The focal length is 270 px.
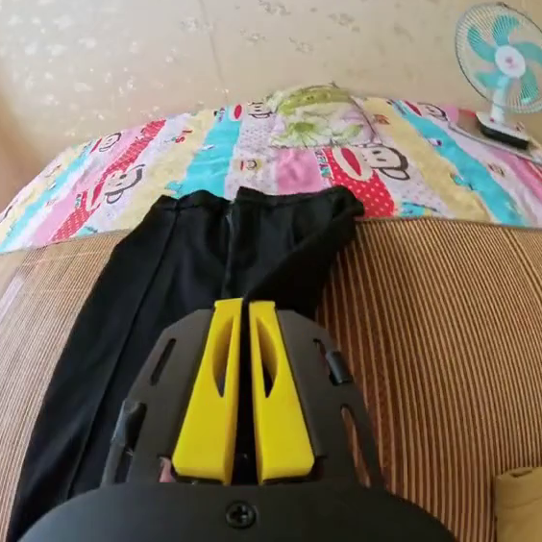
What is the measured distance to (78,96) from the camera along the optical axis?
3.031 feet

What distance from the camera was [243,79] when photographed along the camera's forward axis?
3.127 ft

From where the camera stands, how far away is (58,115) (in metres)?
0.964

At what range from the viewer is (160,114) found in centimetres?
104.3

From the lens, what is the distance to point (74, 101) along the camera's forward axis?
935mm

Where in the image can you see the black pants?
(183, 288)

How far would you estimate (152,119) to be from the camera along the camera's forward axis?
1053 millimetres

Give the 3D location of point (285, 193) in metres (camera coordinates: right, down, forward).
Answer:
(0.032, -0.157, 0.540)

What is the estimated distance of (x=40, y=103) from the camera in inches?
35.21

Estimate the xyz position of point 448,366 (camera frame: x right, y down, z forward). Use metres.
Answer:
(0.217, 0.106, 0.273)

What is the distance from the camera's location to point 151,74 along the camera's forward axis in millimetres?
915
